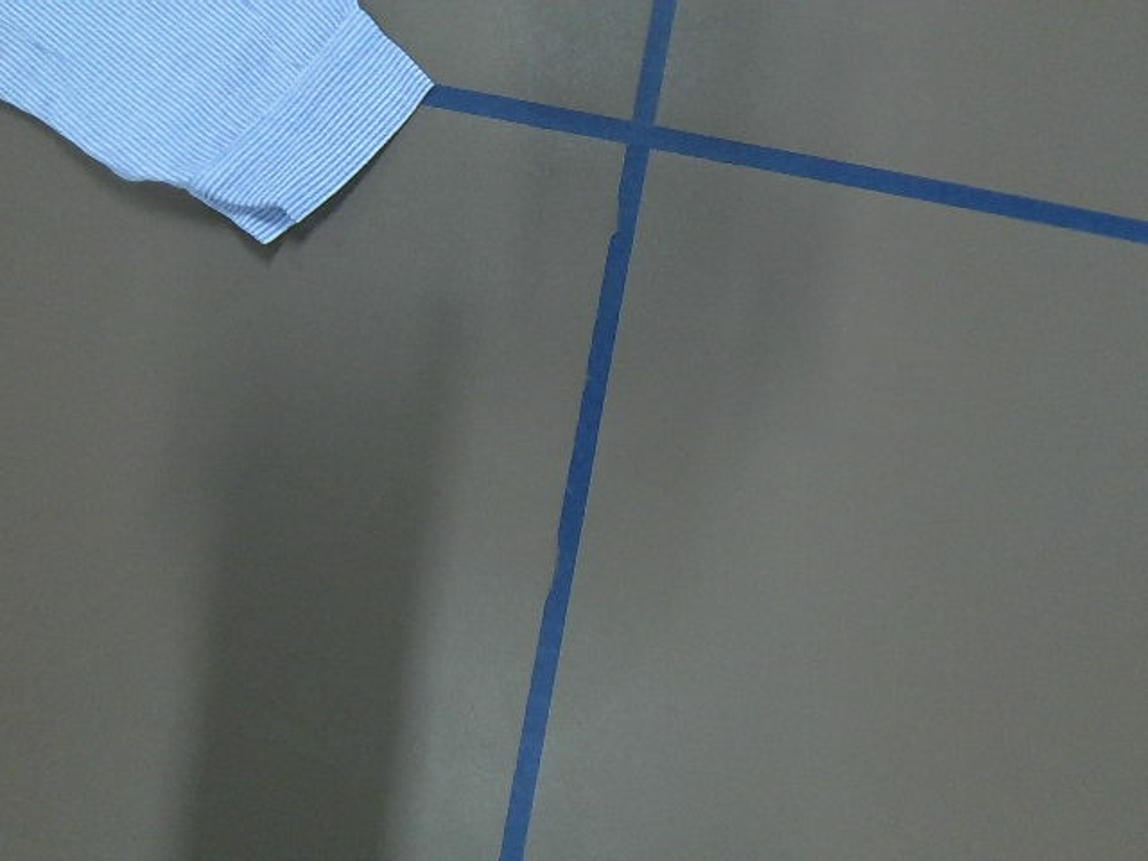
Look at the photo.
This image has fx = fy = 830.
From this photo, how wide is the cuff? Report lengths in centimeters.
4.4 cm.
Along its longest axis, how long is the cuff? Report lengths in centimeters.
10.2 cm.
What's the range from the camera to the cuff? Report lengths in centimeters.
35.4 cm.
